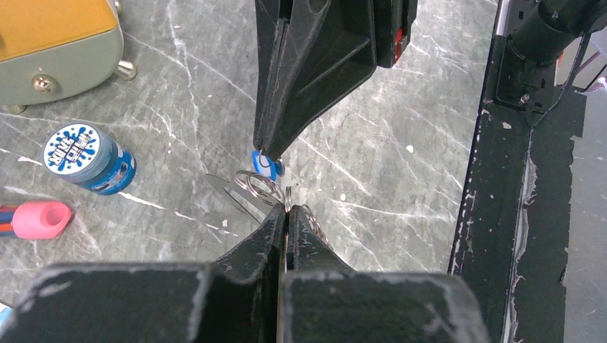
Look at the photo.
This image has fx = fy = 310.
Quick check: width of the round blue tin located at (85,157) (inches)?
2.4 inches.

Estimate how far from the lens the round blue tin located at (85,157) is. [inches]
12.5 inches.

